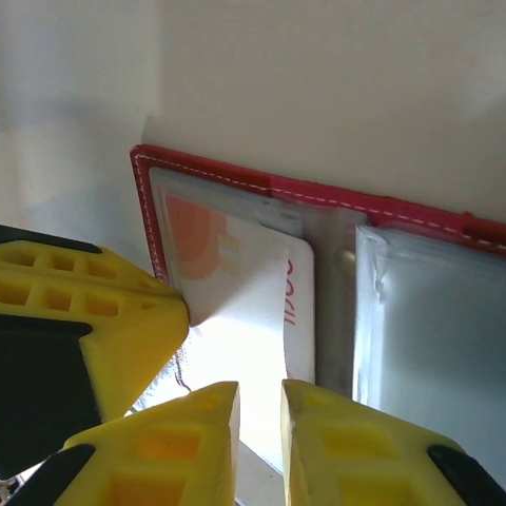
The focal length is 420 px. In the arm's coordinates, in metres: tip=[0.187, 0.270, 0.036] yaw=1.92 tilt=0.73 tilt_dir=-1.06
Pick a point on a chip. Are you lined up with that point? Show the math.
Chip: pixel (212, 233)
Going straight down, the gripper lands at: (305, 359)
Offset right in the image ≈ -0.033 m
Offset up in the image ≈ 0.023 m
Image right, in the arm's axes = (cos(yaw), sin(yaw)) = (cos(1.92), sin(1.92)) = (-0.342, 0.940)
Image up, in the arm's axes = (-sin(yaw), cos(yaw)) = (-0.940, -0.342)
Move = offset right × image right + offset up × image up = -0.033 × (-0.342, 0.940) + 0.023 × (-0.940, -0.342) = (-0.010, -0.039) m
Target = tip + move = (0.187, 0.270) + (-0.010, -0.039) = (0.177, 0.231) m
Length of the move = √((-0.010)² + (-0.039)²) = 0.040 m
Lined up (within 0.02 m)? 0.040 ≥ 0.02, so no
